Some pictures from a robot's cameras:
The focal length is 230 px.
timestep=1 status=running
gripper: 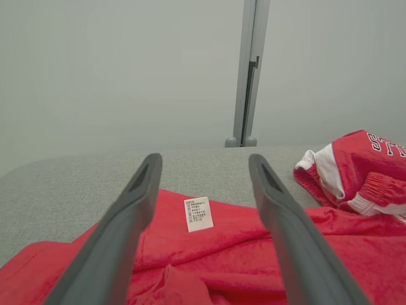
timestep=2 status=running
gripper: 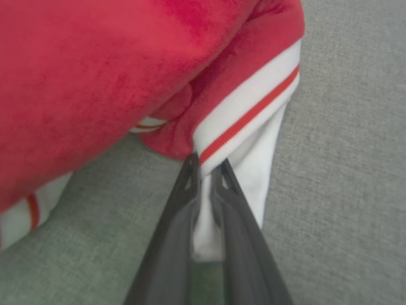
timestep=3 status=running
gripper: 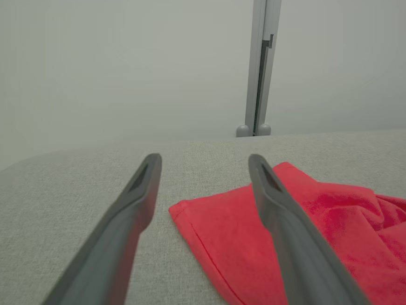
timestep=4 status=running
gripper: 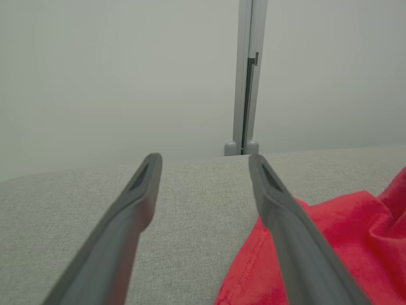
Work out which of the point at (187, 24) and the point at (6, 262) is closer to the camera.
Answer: the point at (6, 262)
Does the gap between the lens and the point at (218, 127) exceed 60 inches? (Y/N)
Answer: N
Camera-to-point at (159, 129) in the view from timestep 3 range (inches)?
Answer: around 27.7 inches
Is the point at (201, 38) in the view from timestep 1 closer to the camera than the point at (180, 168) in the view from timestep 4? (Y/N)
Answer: N
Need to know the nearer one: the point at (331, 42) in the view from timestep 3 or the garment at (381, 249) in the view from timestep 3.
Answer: the garment at (381, 249) in the view from timestep 3
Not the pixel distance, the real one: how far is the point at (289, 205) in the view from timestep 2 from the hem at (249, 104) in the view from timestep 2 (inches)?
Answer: around 1.8 inches
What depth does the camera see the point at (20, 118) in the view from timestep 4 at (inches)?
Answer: around 24.4 inches
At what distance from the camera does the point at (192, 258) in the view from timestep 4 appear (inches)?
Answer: around 8.7 inches
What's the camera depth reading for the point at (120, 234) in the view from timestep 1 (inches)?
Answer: around 2.7 inches
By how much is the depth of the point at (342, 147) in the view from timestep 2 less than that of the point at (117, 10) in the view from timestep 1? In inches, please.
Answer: 18.1 inches
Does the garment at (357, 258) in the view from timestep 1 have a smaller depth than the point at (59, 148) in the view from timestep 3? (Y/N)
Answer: Y
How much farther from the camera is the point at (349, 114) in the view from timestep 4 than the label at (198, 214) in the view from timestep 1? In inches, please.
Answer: 17.8 inches
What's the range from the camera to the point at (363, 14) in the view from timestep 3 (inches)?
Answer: around 21.3 inches
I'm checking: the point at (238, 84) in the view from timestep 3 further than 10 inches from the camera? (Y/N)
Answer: Y
